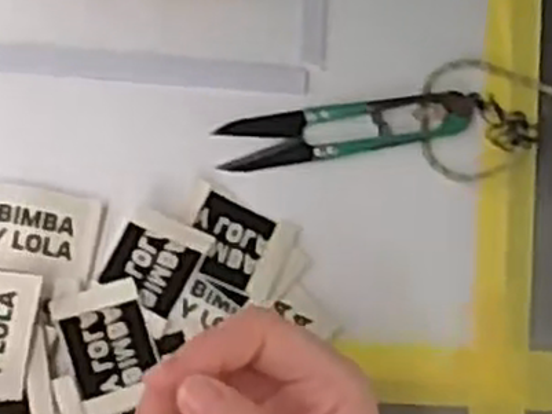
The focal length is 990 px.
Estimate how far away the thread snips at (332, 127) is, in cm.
40.8
